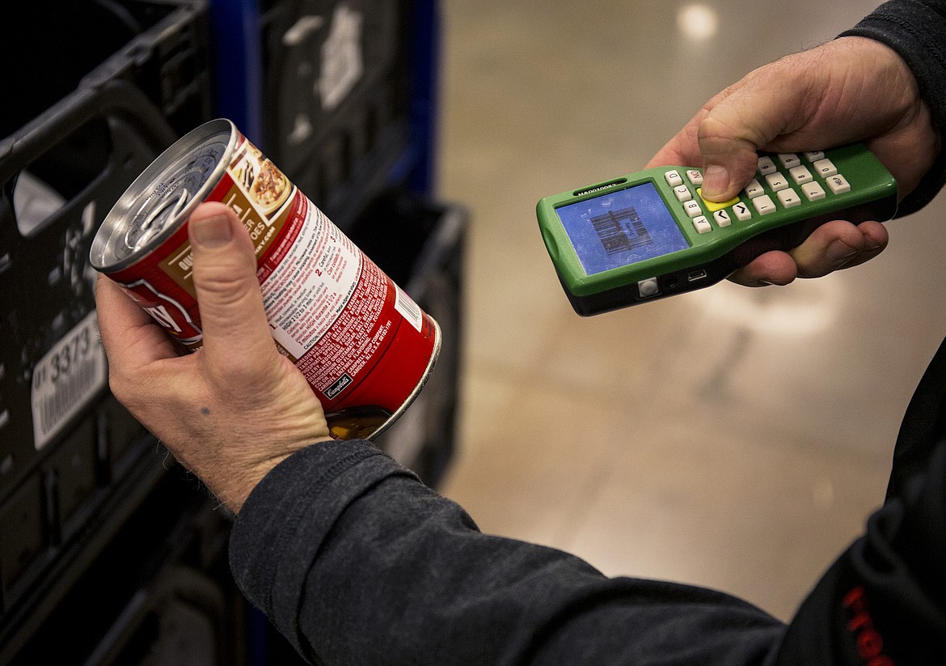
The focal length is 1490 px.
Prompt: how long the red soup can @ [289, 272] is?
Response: 0.134 metres.

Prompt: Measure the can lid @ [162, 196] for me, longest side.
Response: 0.078 metres.

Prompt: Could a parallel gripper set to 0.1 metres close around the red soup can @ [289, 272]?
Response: Yep.

